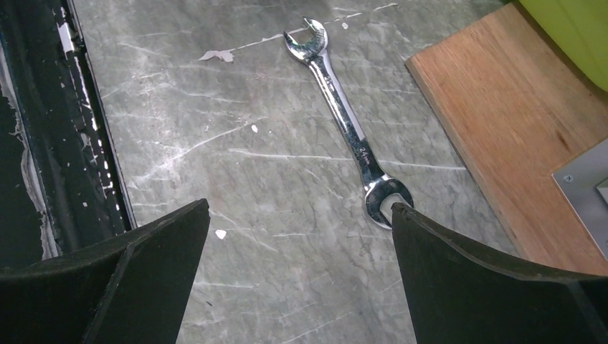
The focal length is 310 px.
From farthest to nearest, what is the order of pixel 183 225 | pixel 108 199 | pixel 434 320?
pixel 108 199 → pixel 183 225 → pixel 434 320

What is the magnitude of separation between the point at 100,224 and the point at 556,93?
466 mm

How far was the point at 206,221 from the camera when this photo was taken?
0.152m

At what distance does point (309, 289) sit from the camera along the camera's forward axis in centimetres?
29.5

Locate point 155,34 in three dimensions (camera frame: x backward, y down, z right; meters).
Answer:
(-0.309, -0.136, -0.155)

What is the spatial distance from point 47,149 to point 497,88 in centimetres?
44.2

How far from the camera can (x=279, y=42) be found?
0.316 meters

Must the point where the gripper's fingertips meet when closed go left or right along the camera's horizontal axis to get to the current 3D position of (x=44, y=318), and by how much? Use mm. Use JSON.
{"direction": "left", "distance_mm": 45}

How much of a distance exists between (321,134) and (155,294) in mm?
231

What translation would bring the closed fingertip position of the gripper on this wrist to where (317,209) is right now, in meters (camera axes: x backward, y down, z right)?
(-0.153, 0.019, 0.014)

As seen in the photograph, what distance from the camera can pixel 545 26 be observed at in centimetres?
30.4

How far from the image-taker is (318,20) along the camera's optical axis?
0.320 meters

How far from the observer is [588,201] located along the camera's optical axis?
11.92 inches

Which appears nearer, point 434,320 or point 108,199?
point 434,320

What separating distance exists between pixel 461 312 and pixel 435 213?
0.244 m

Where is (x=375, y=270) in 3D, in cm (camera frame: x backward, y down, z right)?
(-30.0, 9.7, 6.3)

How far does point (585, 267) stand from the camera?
299 millimetres

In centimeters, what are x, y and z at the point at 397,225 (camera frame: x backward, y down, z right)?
(-13.8, 2.4, 3.9)

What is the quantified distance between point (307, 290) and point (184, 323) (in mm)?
118

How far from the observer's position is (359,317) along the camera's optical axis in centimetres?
29.5

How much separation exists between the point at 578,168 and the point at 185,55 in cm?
40.8

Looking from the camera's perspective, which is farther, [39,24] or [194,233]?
[39,24]

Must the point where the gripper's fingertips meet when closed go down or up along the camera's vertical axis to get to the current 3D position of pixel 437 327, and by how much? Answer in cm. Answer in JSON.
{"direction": "down", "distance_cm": 3.0}

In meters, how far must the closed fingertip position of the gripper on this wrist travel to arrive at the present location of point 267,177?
0.157

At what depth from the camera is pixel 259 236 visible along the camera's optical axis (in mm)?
297

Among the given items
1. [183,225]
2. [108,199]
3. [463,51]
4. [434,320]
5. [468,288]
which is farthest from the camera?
[463,51]

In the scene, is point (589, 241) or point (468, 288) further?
point (589, 241)
